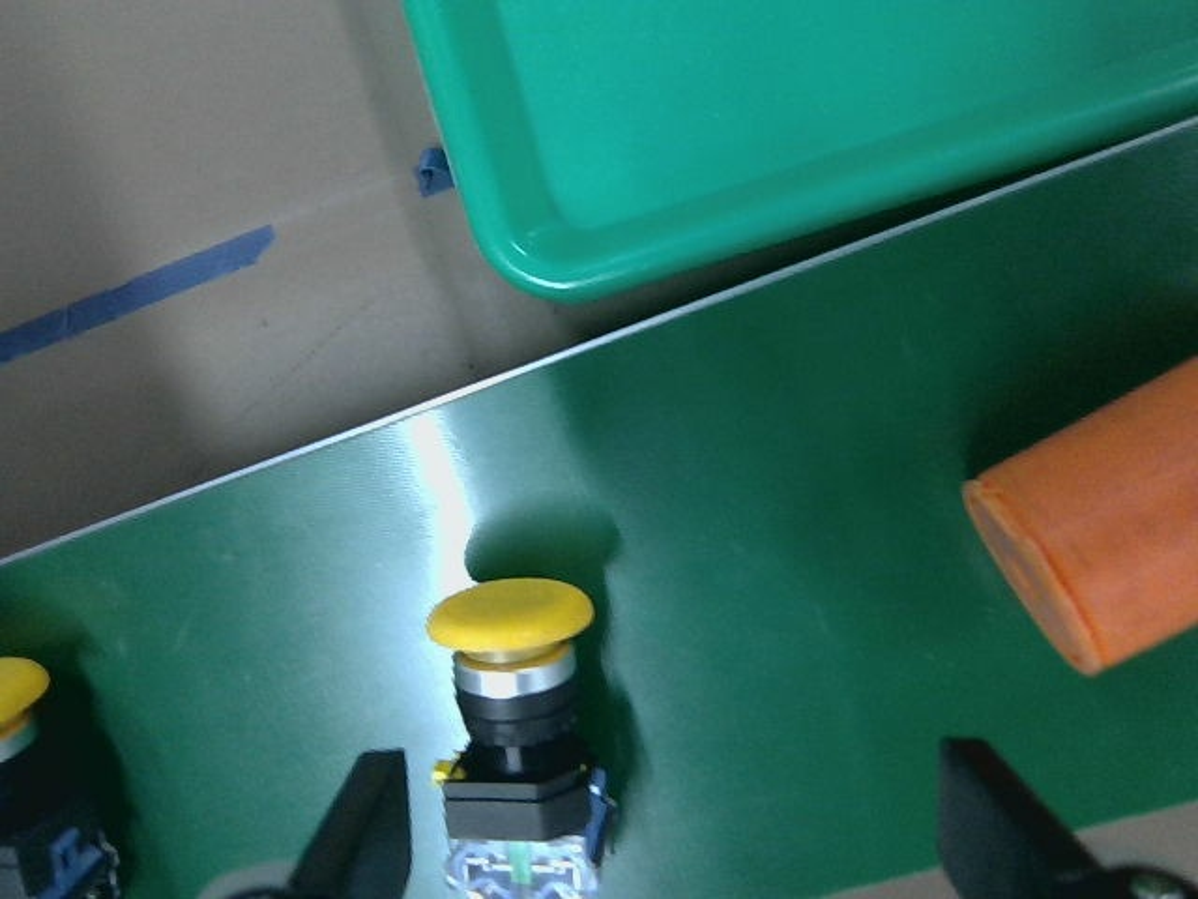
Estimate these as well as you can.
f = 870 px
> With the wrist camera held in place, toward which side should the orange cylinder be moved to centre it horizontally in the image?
left
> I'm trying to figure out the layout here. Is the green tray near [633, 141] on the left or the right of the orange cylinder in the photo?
left
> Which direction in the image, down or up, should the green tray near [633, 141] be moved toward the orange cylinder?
down
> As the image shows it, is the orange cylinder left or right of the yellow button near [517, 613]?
right
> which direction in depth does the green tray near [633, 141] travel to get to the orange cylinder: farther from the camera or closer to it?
closer
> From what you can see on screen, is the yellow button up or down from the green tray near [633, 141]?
down
